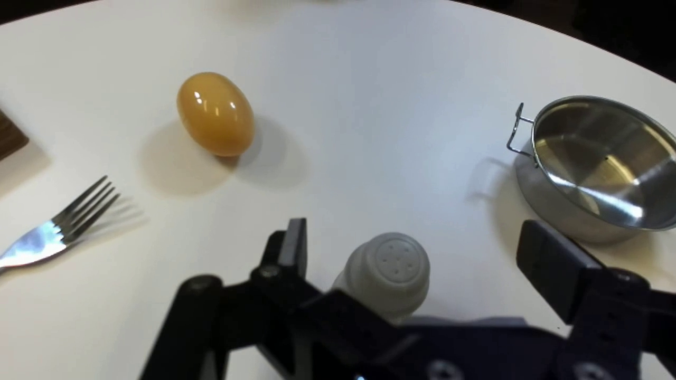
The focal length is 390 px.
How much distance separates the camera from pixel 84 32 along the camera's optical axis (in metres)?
0.32

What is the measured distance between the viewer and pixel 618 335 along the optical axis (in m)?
0.09

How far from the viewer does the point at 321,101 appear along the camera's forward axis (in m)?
0.30

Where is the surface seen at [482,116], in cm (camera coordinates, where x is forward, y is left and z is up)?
(30.0, -11.2, 5.7)

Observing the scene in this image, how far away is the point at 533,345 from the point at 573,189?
0.710 ft

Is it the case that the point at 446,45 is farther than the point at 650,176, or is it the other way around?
the point at 446,45

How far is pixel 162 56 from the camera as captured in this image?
1.009ft

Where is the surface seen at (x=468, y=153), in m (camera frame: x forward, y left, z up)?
(0.280, -0.095, 0.027)

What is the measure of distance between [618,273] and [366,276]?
0.09 metres

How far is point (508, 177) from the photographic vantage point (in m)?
0.27

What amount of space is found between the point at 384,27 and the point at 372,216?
0.620 ft

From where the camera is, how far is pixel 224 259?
0.23 m

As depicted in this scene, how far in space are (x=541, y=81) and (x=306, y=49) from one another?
198 mm

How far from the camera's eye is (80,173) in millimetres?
249

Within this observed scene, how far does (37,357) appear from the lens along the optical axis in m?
0.20

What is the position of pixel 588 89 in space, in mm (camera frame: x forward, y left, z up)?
(323, -209, 84)

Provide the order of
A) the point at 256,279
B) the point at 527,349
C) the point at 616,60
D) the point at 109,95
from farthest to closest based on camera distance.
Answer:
1. the point at 616,60
2. the point at 109,95
3. the point at 256,279
4. the point at 527,349

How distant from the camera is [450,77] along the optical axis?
31.9 centimetres

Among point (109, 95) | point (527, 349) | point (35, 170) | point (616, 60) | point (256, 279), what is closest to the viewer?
point (527, 349)

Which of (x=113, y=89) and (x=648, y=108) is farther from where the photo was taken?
(x=648, y=108)

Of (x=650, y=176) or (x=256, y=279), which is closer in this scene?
(x=256, y=279)

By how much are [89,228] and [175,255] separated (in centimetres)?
5.5

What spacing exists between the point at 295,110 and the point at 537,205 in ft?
0.59
